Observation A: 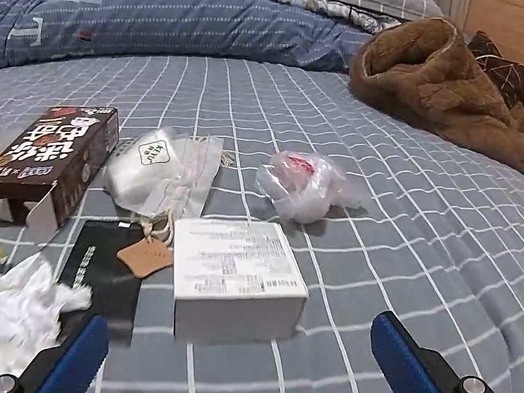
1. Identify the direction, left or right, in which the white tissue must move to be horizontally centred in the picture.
right
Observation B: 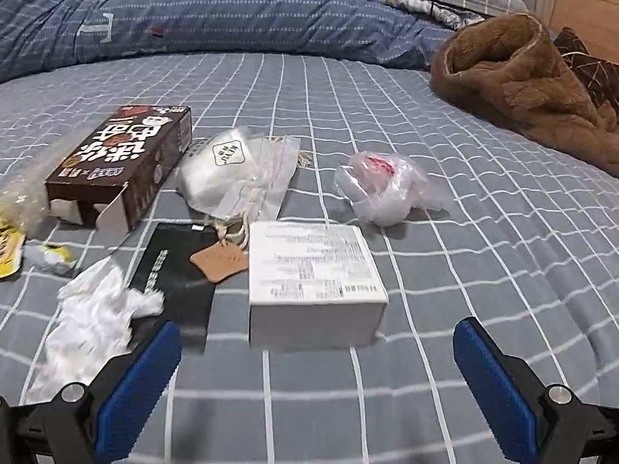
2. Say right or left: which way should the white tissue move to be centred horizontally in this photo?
right
